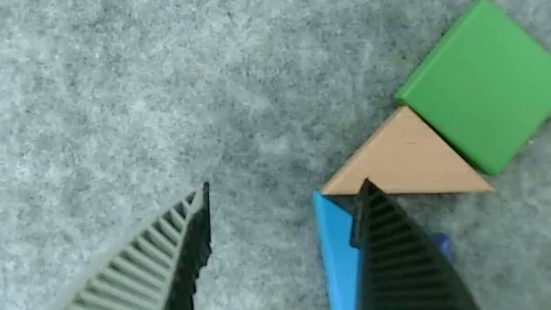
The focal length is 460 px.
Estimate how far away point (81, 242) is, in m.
0.140
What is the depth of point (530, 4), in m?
0.132
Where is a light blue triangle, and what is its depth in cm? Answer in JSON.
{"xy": [335, 268], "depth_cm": 13.2}
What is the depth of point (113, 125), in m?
0.137
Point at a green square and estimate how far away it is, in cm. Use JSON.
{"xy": [486, 85], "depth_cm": 12.5}
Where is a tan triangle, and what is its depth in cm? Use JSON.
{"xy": [404, 159], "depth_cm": 12.7}
